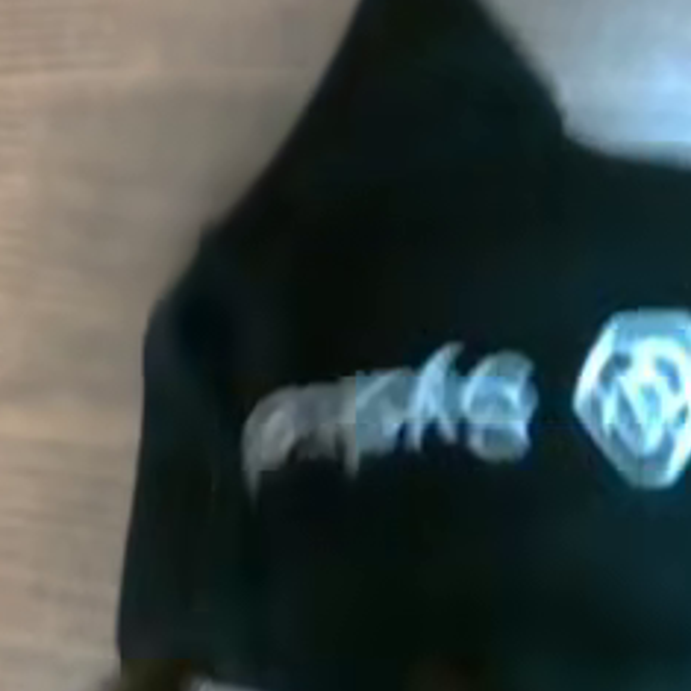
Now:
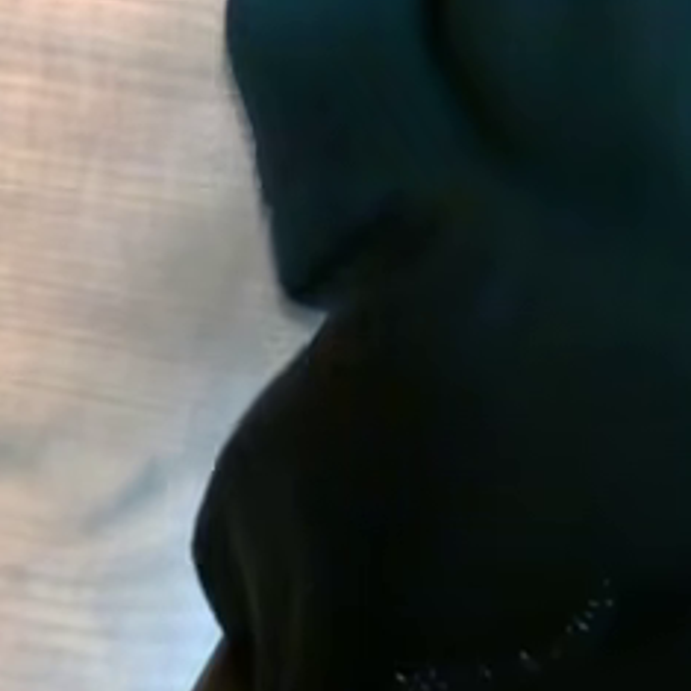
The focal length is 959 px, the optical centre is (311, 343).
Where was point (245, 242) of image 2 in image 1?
out of view
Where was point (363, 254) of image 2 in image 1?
out of view
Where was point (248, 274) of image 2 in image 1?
out of view
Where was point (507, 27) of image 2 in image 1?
out of view
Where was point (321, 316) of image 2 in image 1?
out of view
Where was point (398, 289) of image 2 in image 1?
out of view
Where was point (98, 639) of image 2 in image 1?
out of view
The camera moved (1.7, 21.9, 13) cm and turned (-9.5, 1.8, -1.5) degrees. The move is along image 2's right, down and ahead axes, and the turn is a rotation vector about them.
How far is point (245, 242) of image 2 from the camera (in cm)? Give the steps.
Match in image 1: out of view, so can't triangulate
Depth ~ 19.7 cm
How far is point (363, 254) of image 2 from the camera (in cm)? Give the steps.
Match in image 1: out of view, so can't triangulate
Depth ~ 19.3 cm
